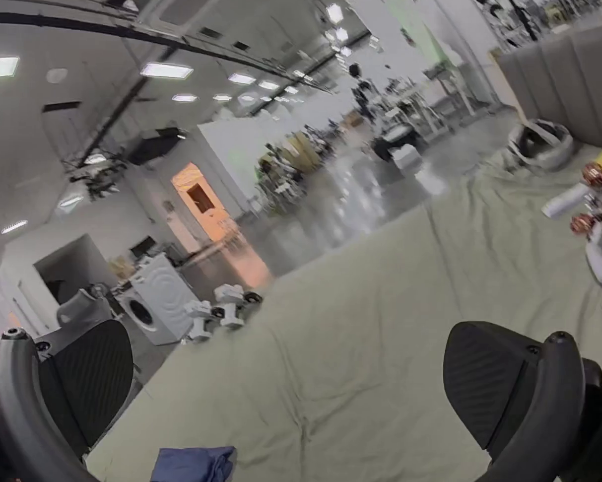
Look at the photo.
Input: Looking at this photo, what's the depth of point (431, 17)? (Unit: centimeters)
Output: 278.6 cm from the camera.
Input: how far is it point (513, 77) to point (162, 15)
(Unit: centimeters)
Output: About 367.0 cm apart.
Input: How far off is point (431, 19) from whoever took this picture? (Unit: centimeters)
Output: Point (431, 19) sits about 282.3 cm away.
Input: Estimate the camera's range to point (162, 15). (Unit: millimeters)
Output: That's 2374 mm.
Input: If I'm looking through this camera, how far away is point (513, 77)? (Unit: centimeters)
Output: Point (513, 77) sits about 76.9 cm away.
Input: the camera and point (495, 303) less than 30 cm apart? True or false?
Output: false
